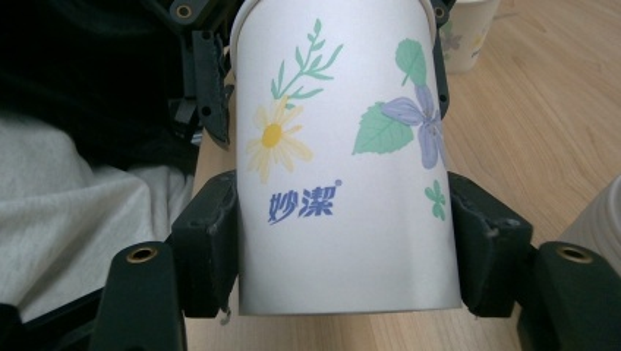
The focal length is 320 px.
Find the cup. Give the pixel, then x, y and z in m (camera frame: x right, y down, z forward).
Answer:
[344, 167], at (0.008, -0.002, 0.073)

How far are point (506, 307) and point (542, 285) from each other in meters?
0.017

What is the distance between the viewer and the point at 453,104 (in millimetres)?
312

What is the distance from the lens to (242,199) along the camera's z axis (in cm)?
8.6

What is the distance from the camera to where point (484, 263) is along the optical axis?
7.2cm

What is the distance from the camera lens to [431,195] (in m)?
0.077

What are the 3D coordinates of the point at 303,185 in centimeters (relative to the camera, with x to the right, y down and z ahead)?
(-0.1, 0.2, 7.5)

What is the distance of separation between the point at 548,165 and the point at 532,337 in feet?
0.793

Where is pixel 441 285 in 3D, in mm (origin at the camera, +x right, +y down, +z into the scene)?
(30, 26, 73)

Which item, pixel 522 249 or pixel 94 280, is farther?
pixel 94 280

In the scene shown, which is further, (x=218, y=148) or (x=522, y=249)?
(x=218, y=148)

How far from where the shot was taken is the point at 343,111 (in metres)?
0.076

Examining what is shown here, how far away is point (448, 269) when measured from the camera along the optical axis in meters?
0.076

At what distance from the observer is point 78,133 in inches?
11.23

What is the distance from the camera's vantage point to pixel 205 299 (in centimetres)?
7.1

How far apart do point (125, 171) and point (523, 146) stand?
36.5 cm

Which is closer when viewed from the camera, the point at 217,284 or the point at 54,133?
the point at 217,284

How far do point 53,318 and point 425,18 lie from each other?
245 millimetres
